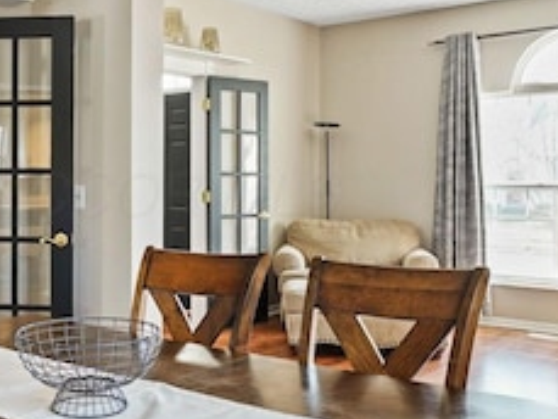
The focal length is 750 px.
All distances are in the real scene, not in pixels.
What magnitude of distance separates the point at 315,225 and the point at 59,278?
307cm

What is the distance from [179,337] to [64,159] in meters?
1.80

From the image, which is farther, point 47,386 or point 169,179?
point 169,179

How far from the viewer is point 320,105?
7286 mm

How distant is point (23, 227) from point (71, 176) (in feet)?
1.27

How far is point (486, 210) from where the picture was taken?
261 inches

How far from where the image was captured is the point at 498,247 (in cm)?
666

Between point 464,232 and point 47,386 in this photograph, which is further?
point 464,232

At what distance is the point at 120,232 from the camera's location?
12.1 ft

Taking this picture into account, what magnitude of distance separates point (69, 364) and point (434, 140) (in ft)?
18.0

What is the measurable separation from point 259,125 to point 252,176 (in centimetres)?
45

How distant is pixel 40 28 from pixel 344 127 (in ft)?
12.8

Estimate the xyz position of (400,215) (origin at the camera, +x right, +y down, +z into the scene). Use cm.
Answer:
(103, 5, 683)

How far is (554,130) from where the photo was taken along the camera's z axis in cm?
640

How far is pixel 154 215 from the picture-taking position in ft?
12.3

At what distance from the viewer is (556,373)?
16.1 feet

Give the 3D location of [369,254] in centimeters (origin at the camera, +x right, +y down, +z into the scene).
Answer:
(69, 36, 622)

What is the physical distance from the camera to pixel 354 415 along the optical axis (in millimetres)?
1426

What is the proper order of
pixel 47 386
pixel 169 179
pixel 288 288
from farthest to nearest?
pixel 169 179 → pixel 288 288 → pixel 47 386

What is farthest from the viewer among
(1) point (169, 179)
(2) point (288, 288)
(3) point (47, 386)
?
(1) point (169, 179)

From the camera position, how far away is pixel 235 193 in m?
6.32

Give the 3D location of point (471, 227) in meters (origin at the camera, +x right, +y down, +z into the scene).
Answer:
(1.52, 0.14, 6.38)
